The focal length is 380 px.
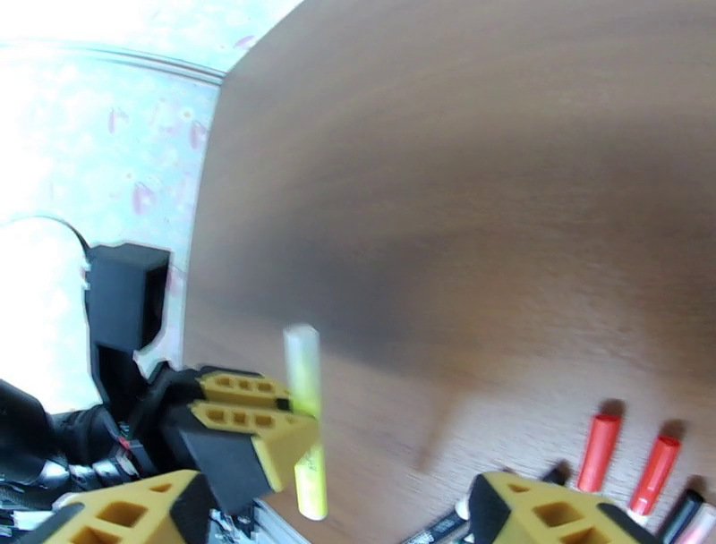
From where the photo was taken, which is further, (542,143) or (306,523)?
(306,523)

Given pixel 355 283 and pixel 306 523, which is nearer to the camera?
pixel 355 283

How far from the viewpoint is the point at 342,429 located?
0.301m

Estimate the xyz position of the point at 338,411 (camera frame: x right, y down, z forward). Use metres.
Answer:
(-0.010, 0.094, 0.306)

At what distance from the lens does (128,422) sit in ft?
0.530

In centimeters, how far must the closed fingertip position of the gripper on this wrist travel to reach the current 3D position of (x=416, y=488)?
17.6

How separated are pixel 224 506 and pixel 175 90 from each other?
0.797 meters

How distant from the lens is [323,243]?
338 mm

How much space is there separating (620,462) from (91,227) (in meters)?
0.811

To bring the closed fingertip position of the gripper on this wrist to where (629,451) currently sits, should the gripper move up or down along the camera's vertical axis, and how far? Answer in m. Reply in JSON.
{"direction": "down", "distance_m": 0.028}

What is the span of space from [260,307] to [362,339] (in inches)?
6.83

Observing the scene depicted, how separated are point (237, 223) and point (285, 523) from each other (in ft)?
1.276

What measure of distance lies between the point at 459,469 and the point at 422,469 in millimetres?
30

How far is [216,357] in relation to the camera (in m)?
0.524

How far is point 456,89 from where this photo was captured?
233 millimetres

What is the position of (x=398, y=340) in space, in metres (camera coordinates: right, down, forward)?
(0.034, 0.029, 0.262)

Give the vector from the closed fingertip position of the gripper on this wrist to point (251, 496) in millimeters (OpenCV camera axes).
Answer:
(-52, 49, 74)

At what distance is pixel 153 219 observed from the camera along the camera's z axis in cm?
67.1

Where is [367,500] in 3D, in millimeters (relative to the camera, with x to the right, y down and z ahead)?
(14, 162, 272)

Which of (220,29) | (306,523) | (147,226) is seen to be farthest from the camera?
(147,226)

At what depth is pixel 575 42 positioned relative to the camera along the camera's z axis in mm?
157

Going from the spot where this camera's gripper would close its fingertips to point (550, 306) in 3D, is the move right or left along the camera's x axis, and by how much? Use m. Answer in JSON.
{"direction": "right", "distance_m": 0.105}

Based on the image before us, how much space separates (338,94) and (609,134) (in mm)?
272

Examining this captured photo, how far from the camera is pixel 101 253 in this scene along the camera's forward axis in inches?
5.45

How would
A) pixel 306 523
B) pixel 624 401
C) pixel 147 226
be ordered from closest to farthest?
pixel 624 401 → pixel 306 523 → pixel 147 226

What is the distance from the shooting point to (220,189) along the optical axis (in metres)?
0.568

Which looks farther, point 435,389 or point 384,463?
point 384,463
